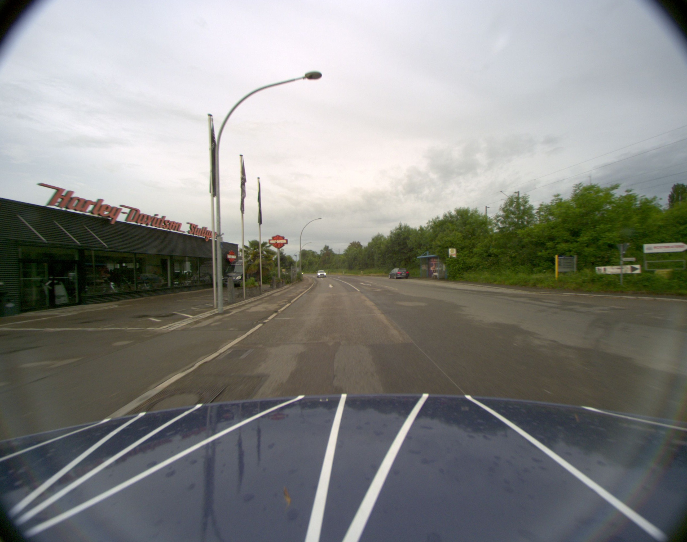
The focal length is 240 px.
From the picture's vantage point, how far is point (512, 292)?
14347 millimetres

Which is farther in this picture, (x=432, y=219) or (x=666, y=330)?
(x=432, y=219)

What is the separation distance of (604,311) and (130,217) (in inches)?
856

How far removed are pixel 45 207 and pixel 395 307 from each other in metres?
15.1

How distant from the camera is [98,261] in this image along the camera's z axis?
1799 cm

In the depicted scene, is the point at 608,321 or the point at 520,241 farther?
the point at 520,241

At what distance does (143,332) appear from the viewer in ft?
21.9

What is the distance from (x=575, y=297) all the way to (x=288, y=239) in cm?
2206

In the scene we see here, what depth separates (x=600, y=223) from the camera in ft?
49.7

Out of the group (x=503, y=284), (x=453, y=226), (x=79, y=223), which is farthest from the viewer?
(x=453, y=226)

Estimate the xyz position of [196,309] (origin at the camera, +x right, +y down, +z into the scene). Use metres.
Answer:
(-6.48, 1.57, 10.56)

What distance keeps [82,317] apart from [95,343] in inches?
204

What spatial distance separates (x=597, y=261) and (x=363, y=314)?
16578mm

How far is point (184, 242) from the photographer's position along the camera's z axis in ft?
59.2

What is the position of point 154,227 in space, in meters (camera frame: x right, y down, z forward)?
(-12.05, -2.89, 15.31)

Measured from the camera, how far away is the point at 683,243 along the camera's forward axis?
1489 centimetres

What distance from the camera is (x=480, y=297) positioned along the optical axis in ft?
40.2

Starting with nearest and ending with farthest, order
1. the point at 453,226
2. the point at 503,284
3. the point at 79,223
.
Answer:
the point at 79,223
the point at 503,284
the point at 453,226

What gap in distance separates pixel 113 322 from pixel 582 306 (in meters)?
16.5

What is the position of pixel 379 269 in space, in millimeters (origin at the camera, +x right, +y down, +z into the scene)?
(7524, -1020, 52097)

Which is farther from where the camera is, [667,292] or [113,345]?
[667,292]

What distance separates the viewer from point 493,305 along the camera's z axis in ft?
31.4

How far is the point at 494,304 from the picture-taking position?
9943mm
